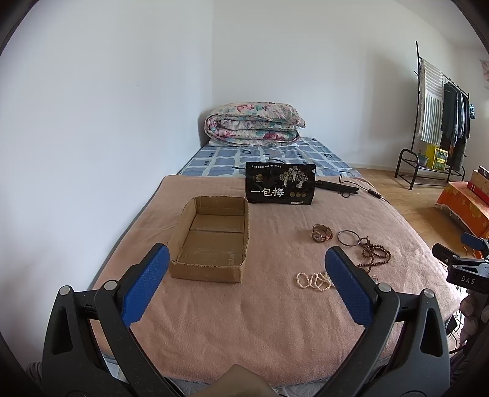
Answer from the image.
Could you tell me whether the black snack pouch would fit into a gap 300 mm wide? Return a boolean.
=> True
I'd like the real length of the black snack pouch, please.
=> 236 mm
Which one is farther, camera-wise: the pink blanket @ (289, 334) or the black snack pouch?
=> The black snack pouch
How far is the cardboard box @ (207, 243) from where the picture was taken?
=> 467 mm
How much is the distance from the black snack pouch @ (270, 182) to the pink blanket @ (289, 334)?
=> 463 mm
